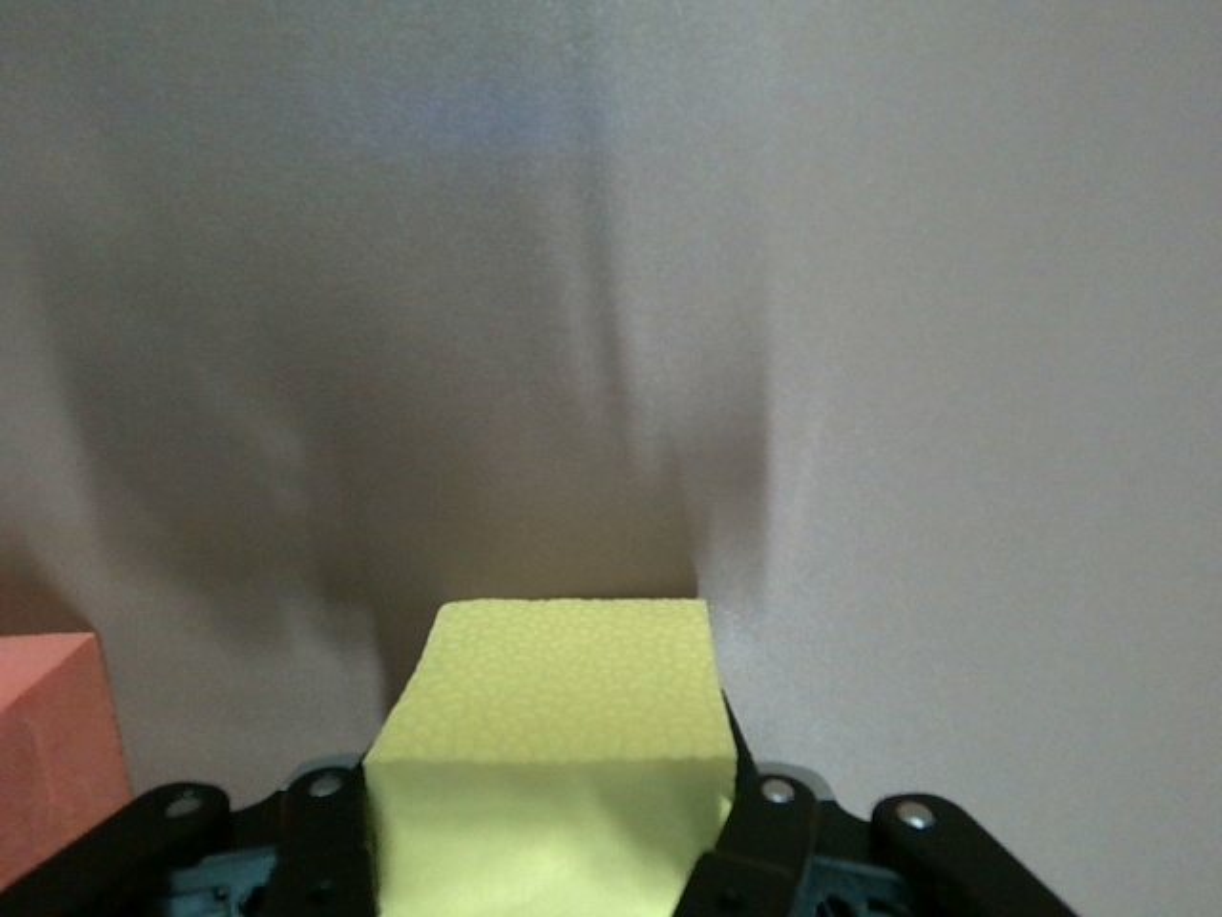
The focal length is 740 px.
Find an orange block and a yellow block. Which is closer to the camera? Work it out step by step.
Orange block: at (62, 753), depth ≈ 14.9 cm
Yellow block: at (548, 765), depth ≈ 10.9 cm
Comparison: 10.9 < 14.9
Closer to the camera: yellow block
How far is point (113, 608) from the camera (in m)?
0.159
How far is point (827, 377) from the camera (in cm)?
15.9
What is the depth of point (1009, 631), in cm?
17.9
